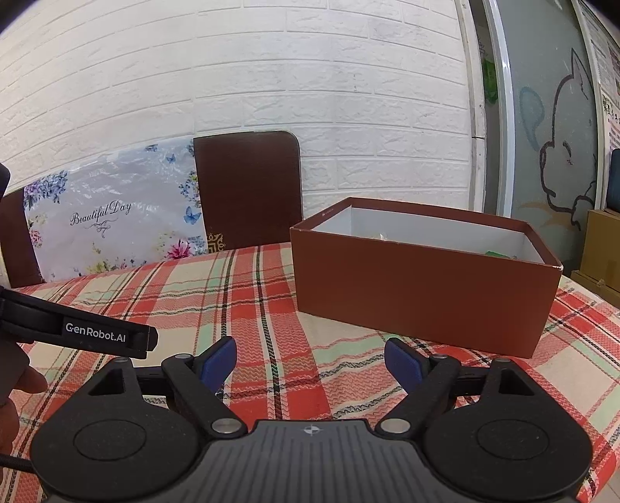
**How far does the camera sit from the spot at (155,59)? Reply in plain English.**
In this image, the depth of the spot at (155,59) is roughly 39.8 cm.

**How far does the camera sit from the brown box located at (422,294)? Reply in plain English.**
In this image, the depth of the brown box located at (422,294) is roughly 24.9 cm.

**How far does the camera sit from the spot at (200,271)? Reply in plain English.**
In this image, the depth of the spot at (200,271) is roughly 45.8 cm.

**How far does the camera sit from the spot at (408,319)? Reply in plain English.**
In this image, the depth of the spot at (408,319) is roughly 26.9 cm.

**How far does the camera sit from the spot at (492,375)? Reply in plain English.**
In this image, the depth of the spot at (492,375) is roughly 7.2 cm.

